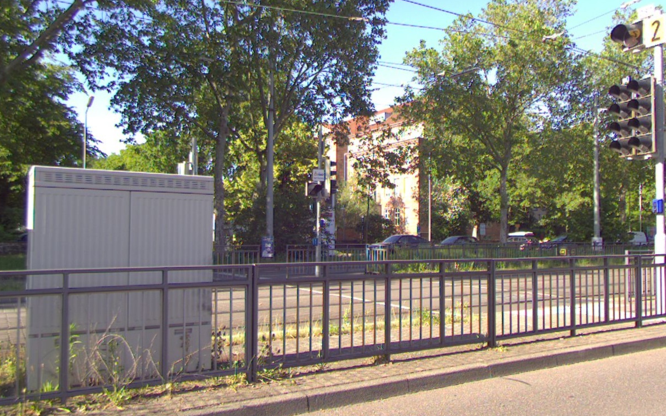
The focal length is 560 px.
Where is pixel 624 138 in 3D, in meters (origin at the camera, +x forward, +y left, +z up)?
(8.43, -4.37, 0.99)

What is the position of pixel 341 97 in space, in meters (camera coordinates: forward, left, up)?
(27.31, -0.40, 5.19)

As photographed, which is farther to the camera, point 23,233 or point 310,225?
point 310,225

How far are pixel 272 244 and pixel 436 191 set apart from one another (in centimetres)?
3706

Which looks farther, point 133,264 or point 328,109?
point 328,109

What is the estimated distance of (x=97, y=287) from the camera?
158 inches

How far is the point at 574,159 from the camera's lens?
41247 mm

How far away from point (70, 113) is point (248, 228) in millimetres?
23389

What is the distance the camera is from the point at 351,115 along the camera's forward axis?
28998 mm

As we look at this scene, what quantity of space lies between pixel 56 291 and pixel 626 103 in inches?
315

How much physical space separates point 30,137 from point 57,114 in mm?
4760

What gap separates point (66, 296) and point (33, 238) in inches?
19.0

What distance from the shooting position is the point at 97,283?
402 cm

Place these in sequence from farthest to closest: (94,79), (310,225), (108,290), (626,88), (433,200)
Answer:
1. (433,200)
2. (310,225)
3. (94,79)
4. (626,88)
5. (108,290)

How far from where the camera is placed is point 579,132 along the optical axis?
44.2 metres

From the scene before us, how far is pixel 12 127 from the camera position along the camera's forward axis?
128 ft

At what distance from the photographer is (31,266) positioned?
404 centimetres

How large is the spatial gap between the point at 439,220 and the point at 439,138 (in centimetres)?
1924

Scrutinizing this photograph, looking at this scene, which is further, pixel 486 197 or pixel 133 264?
pixel 486 197

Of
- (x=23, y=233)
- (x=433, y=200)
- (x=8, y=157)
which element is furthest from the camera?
(x=433, y=200)

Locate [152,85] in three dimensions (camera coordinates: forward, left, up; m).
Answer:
(22.21, 7.26, 4.71)

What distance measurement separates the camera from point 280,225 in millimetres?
25547

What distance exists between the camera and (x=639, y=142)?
816 cm
